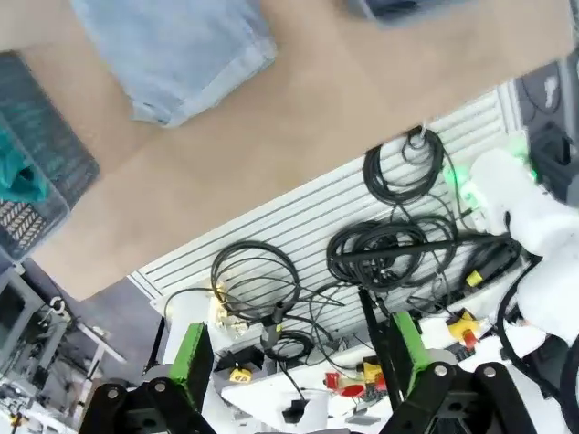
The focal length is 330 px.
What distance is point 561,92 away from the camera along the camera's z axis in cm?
125.0

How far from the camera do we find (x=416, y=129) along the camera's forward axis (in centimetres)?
60.0

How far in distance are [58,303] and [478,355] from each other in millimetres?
2482

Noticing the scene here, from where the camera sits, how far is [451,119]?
60.0cm

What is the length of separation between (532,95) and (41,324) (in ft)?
10.94

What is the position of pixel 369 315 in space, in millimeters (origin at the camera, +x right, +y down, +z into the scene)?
(182, 224, 715)

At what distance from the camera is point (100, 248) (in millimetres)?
576

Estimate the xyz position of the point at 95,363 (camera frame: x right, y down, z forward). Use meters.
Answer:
(-1.518, 1.142, 2.093)

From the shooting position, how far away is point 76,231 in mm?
552

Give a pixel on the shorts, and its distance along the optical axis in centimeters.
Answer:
(172, 53), 36.8 centimeters

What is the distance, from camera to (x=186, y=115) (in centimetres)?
42.0

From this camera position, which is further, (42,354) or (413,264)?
(42,354)

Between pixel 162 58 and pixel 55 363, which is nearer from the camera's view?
pixel 162 58

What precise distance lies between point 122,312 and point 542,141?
2820 millimetres

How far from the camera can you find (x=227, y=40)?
1.204ft

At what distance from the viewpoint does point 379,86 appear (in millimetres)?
434

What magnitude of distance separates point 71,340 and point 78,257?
2307 mm

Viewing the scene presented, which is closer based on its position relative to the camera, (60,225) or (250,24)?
(250,24)
